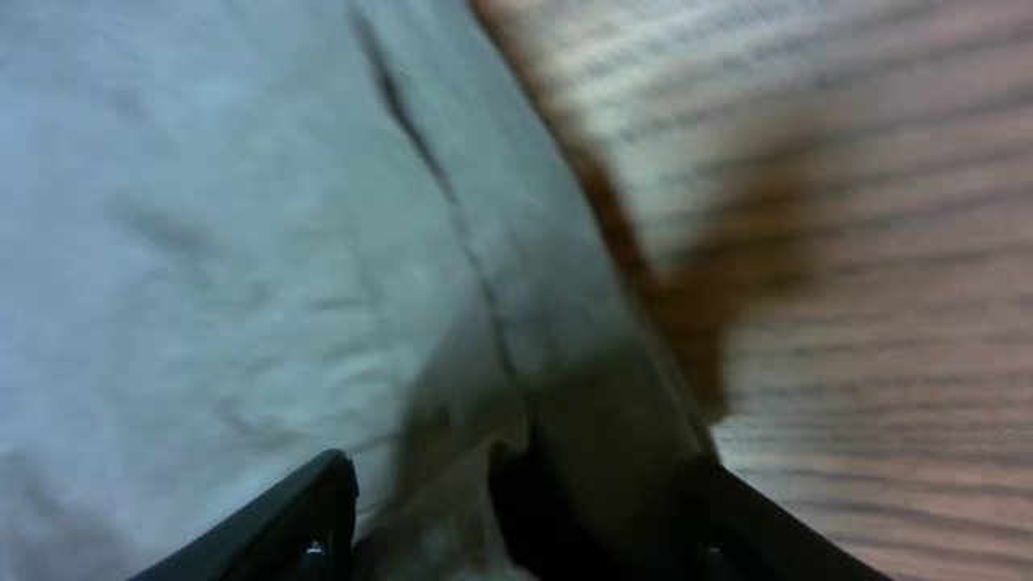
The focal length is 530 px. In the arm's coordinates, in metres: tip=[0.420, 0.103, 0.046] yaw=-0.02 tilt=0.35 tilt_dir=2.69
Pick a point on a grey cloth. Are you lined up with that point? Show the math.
Grey cloth: pixel (310, 276)
Where the gripper would land: (568, 372)
Gap right in the image: about -0.085 m
Gap up in the image: about 0.016 m
Image right, in the arm's axes = (cos(yaw), sin(yaw)) = (cos(-0.02), sin(-0.02)) = (1.000, -0.020)
Image up, in the arm's axes = (-sin(yaw), cos(yaw)) = (0.020, 1.000)
Move = gap right * image right + gap up * image up = -0.085 * (1.000, -0.020) + 0.016 * (0.020, 1.000) = (-0.085, 0.018) m
New position = tip + move = (0.420, 0.103) + (-0.085, 0.018) = (0.335, 0.121) m
Length of the move = sqrt((-0.085)^2 + 0.018^2) = 0.087 m
Lined up (within 0.02 m)? 0.087 >= 0.02, so no
